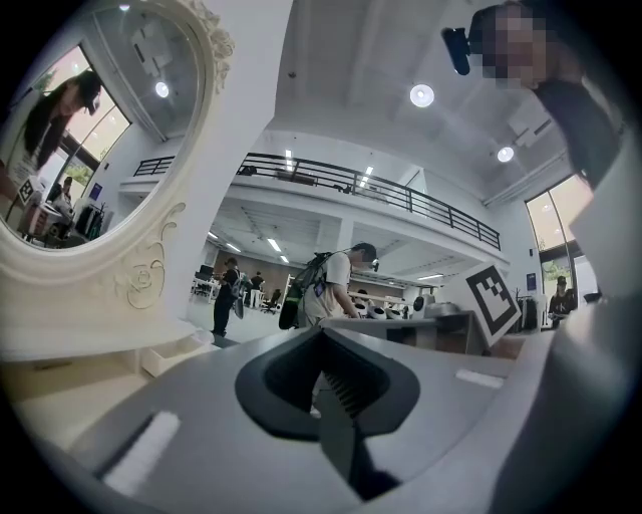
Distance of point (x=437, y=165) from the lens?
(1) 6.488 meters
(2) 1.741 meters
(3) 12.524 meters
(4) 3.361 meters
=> (4)
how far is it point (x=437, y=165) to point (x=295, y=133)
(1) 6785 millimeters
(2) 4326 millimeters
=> (2)
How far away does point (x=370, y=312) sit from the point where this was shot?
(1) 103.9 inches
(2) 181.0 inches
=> (1)
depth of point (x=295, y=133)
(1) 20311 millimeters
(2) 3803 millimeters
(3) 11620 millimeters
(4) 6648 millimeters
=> (2)
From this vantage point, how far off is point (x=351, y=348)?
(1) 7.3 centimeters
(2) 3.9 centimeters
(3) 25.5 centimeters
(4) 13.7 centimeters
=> (1)
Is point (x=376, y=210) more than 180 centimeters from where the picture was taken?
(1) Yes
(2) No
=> (1)
